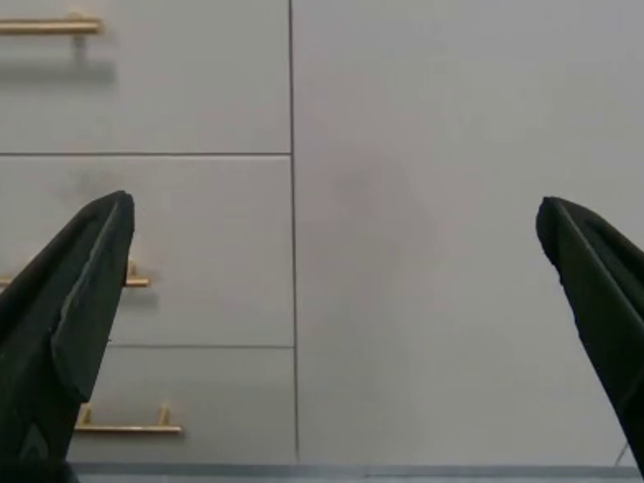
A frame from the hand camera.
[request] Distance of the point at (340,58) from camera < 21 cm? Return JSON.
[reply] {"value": false}
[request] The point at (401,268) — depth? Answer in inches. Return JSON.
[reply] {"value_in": 20.7}
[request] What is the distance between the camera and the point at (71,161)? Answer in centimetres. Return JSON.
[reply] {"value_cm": 43.4}
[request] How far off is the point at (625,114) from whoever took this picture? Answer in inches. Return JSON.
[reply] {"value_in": 17.1}
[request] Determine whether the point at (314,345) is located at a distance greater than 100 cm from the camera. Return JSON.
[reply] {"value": false}
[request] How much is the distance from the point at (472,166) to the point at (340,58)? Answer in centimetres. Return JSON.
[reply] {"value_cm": 14.9}
